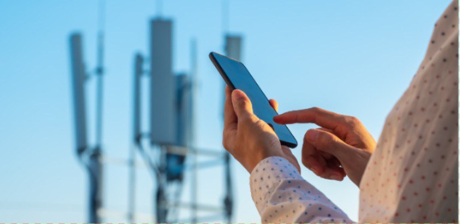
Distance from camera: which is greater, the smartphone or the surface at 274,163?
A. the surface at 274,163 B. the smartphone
B

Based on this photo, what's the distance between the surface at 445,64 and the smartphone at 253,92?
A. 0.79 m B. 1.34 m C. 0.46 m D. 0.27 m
C

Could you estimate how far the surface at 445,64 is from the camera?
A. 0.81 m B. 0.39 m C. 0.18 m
A

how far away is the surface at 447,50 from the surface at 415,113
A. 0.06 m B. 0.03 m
A

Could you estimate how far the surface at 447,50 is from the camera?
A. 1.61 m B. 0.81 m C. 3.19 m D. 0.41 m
B

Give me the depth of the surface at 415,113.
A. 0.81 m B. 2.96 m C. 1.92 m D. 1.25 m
A

